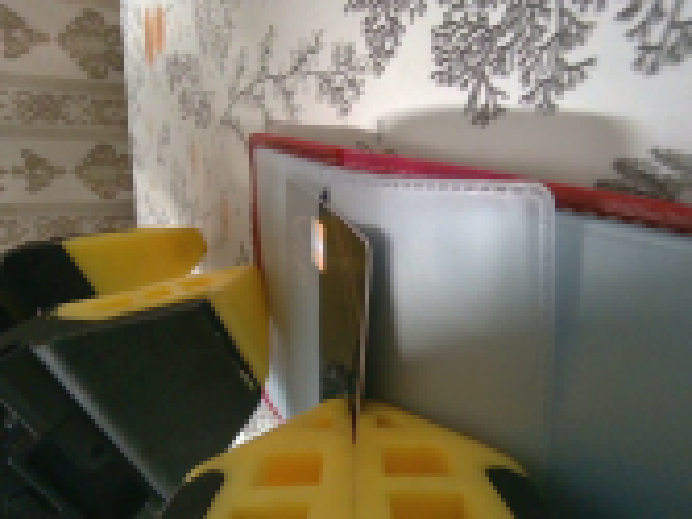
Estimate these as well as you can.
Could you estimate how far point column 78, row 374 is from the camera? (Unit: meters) 0.093
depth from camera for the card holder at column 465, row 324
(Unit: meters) 0.074
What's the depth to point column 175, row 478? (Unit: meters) 0.109
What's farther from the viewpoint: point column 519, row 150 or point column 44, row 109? point column 44, row 109
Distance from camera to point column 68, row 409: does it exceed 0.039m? yes
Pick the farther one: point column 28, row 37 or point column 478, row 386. point column 28, row 37
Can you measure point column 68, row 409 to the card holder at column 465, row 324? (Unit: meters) 0.090
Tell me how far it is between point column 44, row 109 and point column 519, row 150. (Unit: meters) 0.555
